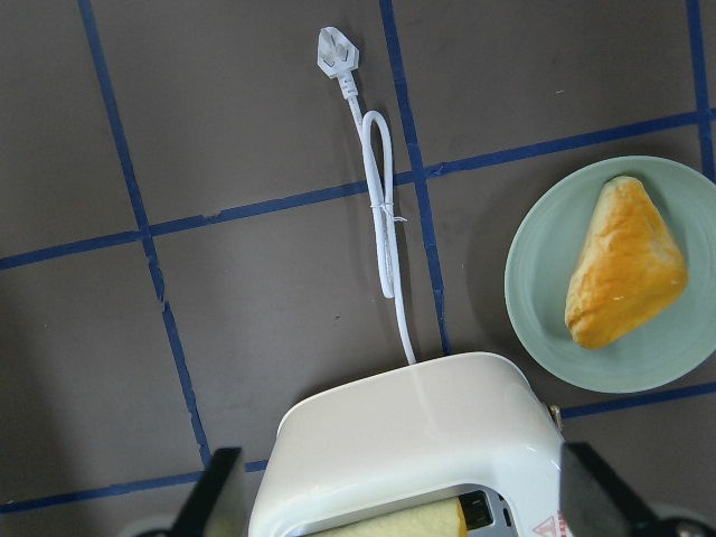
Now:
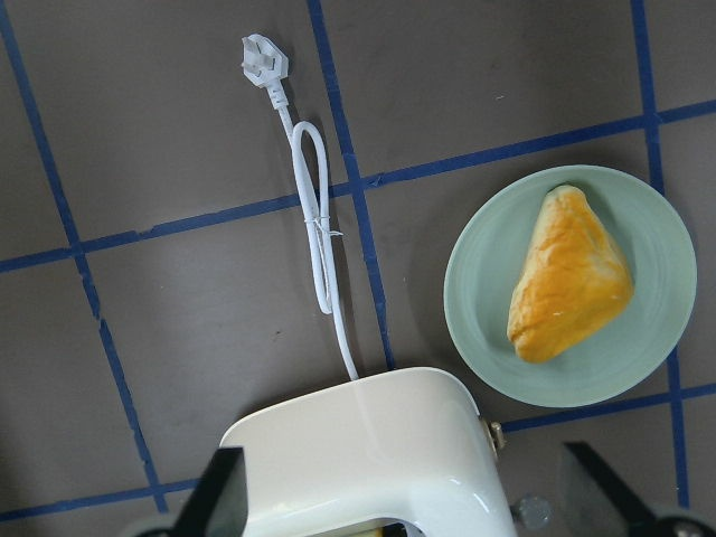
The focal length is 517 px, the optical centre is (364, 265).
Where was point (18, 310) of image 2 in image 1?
[84, 292]
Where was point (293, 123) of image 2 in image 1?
[362, 112]
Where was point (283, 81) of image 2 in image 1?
[354, 72]
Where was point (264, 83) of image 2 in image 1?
[336, 73]
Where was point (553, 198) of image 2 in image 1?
[612, 187]
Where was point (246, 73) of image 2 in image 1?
[320, 63]
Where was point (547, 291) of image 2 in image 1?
[608, 276]
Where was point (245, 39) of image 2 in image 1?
[322, 31]
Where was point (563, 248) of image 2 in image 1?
[623, 235]
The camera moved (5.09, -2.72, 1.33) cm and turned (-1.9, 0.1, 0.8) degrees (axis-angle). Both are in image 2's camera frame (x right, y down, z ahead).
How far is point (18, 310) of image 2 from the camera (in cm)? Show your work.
Match in image 1: (84, 292)
Lens distortion: small
With the camera's turn undone = (84, 292) rotated by (1.9, -0.1, -0.8) degrees = (83, 279)
Parallax in x = 83 - 18 = 65 px
Pixels from centre = 83 - 364 = -281 px
Depth = (focal length * move right - pixels from centre * move ahead) / parallax = (517 * 5.09 - (-281) * 1.33) / 65 = (2631.53 - (-373.73)) / 65 = 3005.26 / 65 = 46.2 cm
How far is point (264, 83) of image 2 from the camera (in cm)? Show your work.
Match in image 1: (336, 73)
Lens distortion: small
With the camera's turn undone = (336, 73) rotated by (1.9, -0.1, -0.8) degrees = (332, 54)
Parallax in x = 332 - 264 = 68 px
Pixels from centre = 332 - 364 = -32 px
Depth = (focal length * move right - pixels from centre * move ahead) / parallax = (517 * 5.09 - (-32) * 1.33) / 68 = (2631.53 - (-42.56)) / 68 = 2674.09 / 68 = 39.3 cm
